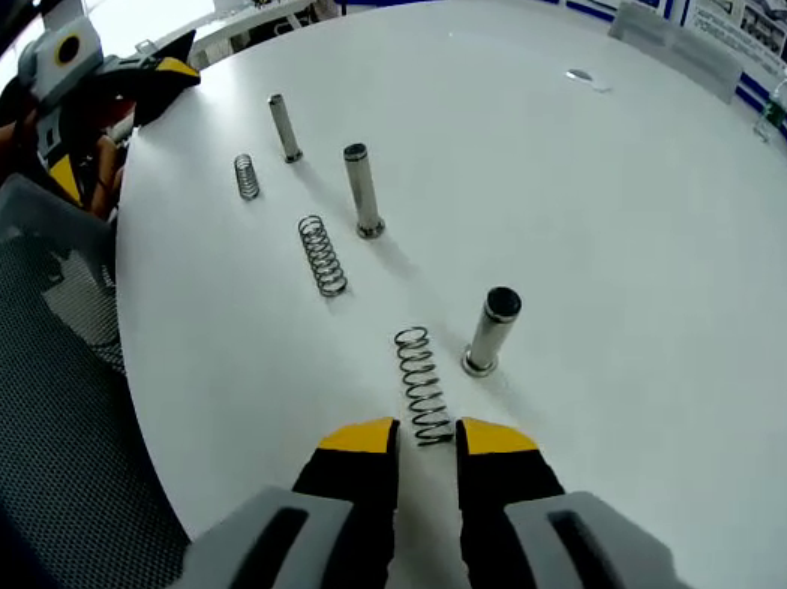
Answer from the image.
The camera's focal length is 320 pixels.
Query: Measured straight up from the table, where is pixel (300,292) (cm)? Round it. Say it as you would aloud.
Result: zero centimetres
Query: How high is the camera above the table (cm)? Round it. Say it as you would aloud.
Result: fourteen centimetres
